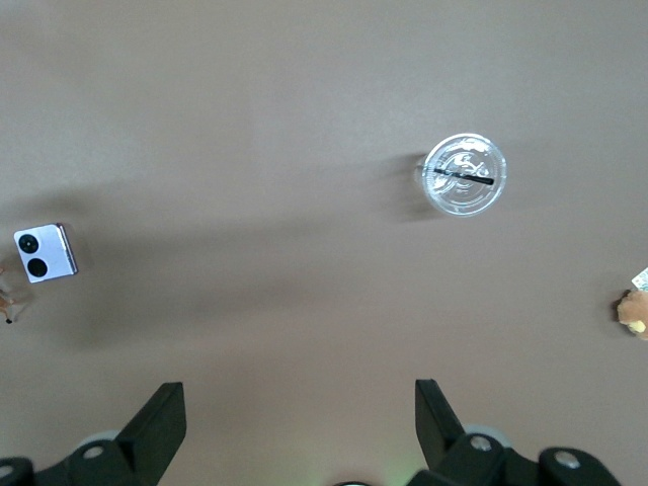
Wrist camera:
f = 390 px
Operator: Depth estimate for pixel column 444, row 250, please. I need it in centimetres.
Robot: 61.8 centimetres
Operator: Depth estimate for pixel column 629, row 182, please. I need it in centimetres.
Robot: 58.9 centimetres
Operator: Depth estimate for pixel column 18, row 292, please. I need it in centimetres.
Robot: 64.7 centimetres
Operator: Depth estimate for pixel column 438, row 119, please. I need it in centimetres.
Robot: 58.0 centimetres
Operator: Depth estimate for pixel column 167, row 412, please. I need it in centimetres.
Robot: 13.3 centimetres
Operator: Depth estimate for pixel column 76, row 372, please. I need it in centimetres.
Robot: 67.5 centimetres
